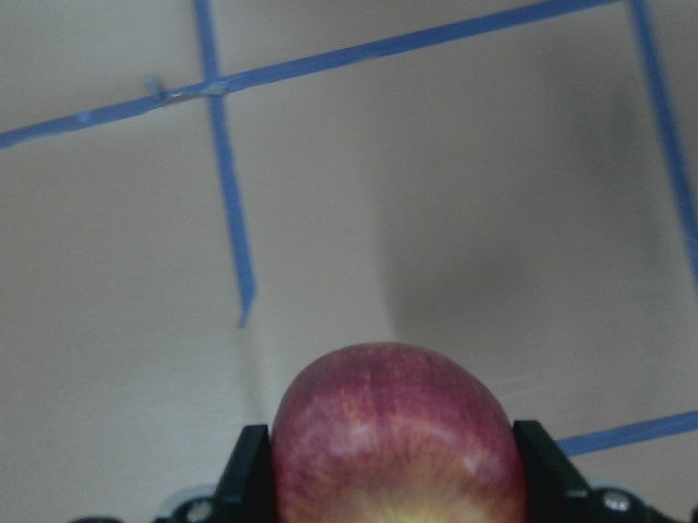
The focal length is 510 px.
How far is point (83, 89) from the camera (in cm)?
29.3
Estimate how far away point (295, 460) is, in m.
0.131
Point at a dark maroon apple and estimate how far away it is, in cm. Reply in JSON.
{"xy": [388, 435], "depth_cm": 12.6}
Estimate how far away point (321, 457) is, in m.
0.127
